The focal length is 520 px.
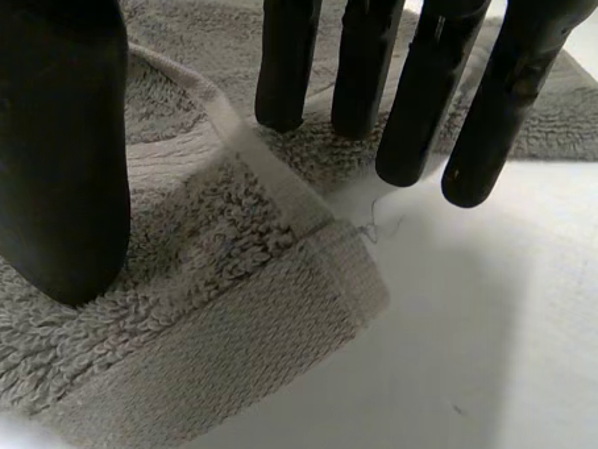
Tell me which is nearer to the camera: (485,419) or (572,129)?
(485,419)

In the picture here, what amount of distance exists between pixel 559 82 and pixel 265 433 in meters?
0.228

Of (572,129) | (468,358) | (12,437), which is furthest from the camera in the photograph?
(572,129)

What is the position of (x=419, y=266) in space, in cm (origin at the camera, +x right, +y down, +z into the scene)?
(3.8, 1.3, 16.6)

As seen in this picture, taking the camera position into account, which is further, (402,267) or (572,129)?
(572,129)

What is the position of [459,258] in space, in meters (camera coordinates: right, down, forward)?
(0.053, 0.011, 0.172)

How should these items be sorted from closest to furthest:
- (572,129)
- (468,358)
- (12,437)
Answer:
(12,437), (468,358), (572,129)

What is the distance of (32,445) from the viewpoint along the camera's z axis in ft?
0.354

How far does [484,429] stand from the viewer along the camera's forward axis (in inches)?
4.90

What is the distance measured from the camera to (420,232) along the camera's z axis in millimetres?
178

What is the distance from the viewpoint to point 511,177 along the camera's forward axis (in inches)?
8.46

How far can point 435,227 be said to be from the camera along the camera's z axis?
7.11 inches

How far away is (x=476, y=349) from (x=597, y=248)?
7.8 centimetres

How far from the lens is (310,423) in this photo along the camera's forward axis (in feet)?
0.392

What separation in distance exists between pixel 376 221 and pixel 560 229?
0.072 m

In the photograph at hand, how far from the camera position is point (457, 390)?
132 mm

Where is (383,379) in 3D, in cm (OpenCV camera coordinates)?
(2.2, 4.0, 13.1)

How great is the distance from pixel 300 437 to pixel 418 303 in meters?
0.057

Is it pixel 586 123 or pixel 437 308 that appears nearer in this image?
pixel 437 308

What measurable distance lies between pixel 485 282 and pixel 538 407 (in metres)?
0.044

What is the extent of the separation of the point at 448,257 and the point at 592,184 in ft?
0.314

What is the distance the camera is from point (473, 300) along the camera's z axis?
0.520 feet

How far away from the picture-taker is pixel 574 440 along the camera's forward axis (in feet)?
0.413
